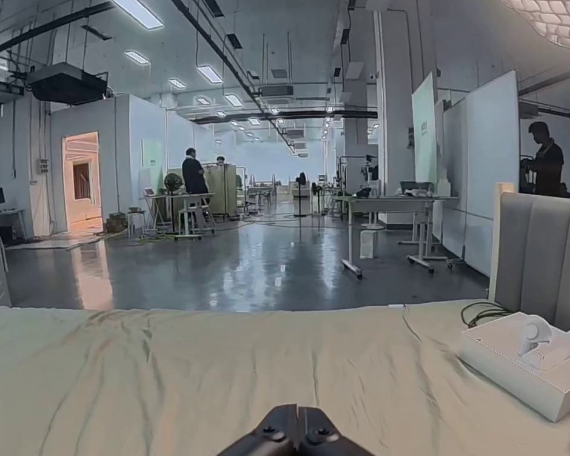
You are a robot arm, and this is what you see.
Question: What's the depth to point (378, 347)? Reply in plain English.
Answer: That's 76 centimeters.

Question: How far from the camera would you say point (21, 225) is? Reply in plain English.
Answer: Looks like 604 centimeters.

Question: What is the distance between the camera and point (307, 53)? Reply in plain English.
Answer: Close to 747 centimeters.

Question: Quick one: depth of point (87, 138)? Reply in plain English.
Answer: Point (87, 138) sits about 690 centimeters away.

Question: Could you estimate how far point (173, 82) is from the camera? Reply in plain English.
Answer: 748 centimeters or so.

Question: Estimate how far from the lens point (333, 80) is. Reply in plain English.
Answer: Close to 738 centimeters.

